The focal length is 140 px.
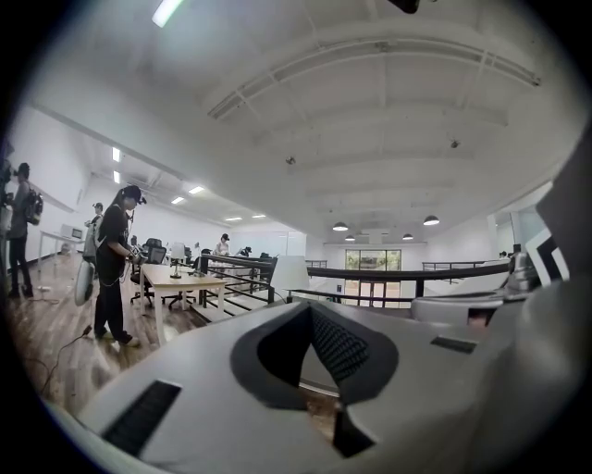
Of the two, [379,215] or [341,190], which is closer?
[341,190]

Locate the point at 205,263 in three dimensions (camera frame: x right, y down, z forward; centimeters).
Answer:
(-169.2, 50.3, 214.5)

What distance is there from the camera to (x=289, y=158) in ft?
7.873

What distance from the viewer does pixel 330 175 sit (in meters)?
3.964

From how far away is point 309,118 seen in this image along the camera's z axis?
2.181m

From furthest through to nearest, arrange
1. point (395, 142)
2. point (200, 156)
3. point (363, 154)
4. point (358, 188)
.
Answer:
point (358, 188) > point (363, 154) > point (395, 142) > point (200, 156)

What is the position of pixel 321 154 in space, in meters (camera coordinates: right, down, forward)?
(0.476, -2.002, 3.166)

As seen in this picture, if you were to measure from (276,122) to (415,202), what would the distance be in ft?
17.598

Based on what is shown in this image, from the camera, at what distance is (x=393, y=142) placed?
2.408m

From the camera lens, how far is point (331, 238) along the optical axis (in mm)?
7246

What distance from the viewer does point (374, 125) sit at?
2129mm

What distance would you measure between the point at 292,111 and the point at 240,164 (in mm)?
1477

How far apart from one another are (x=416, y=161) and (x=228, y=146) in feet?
14.467

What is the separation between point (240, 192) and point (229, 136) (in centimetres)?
117.8

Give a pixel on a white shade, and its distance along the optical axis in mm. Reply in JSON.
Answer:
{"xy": [289, 276], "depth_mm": 727}

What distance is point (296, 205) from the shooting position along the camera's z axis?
4.603 m

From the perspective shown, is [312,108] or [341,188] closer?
[312,108]

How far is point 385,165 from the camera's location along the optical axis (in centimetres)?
317.3
